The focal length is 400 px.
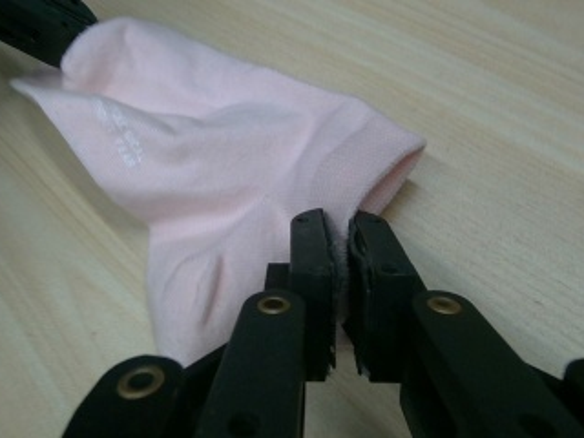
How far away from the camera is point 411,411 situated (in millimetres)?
69

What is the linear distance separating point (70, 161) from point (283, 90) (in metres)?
0.091

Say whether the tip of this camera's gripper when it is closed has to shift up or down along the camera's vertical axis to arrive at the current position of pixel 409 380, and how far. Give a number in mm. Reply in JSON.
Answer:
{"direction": "down", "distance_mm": 23}

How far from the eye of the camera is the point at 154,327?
0.111 meters

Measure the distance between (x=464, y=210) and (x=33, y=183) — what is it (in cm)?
16.0

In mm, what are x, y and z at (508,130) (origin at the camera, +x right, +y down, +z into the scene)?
(70, -29, 126)

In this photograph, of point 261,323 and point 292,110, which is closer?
point 261,323

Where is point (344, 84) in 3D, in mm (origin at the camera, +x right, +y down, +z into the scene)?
(19, -50, 146)

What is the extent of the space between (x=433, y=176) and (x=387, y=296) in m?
0.066

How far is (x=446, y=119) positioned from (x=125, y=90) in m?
0.122

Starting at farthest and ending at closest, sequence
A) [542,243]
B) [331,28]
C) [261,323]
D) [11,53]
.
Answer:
[11,53]
[331,28]
[542,243]
[261,323]

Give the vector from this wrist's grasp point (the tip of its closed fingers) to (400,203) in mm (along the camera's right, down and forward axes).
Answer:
(22, -11, 10)

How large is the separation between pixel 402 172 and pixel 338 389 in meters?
0.061

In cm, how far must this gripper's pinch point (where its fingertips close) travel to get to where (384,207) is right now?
1.9

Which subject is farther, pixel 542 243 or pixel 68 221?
pixel 68 221

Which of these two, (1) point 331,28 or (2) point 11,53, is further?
(2) point 11,53

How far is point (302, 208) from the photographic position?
101 mm

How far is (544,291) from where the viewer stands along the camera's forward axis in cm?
10.5

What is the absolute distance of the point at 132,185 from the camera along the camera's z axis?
112mm

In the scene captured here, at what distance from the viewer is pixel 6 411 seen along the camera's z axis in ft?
0.404

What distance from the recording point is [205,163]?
0.112 m

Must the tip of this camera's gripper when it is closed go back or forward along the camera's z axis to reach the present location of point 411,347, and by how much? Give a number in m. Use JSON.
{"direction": "back", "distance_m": 0.042}

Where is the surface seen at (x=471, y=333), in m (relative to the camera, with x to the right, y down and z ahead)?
(0.028, 0.018, 0.061)

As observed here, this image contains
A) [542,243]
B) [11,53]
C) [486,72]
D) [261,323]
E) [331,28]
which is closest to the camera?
[261,323]

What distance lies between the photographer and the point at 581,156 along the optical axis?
0.117 meters

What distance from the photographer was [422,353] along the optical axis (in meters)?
0.063
